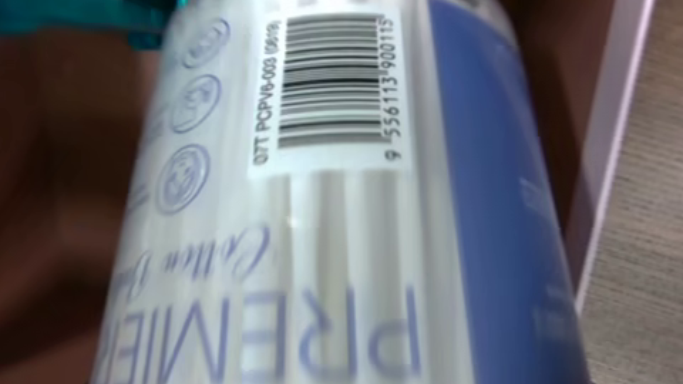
Q1. For this image, determine the depth of the spot at pixel 178,171. Measure in cm. Just the number.
A1. 6.8

Q2. What's the depth to the spot at pixel 185,226 (cm)? Just the number.
A2. 6.3

Q3. Find the depth of the spot at pixel 231,47. Measure in cm. Just the number.
A3. 7.3

Q4. Pick the farther one: the spot at pixel 653,224 or the spot at pixel 151,235.
A4. spot at pixel 653,224

Q5. Given the spot at pixel 259,211 and the spot at pixel 54,222, return the one closer to the camera.
A5. spot at pixel 259,211

Q6. Say how far the spot at pixel 231,47 is from the spot at pixel 185,226. Measure in cm. Just the number.
A6. 3.0

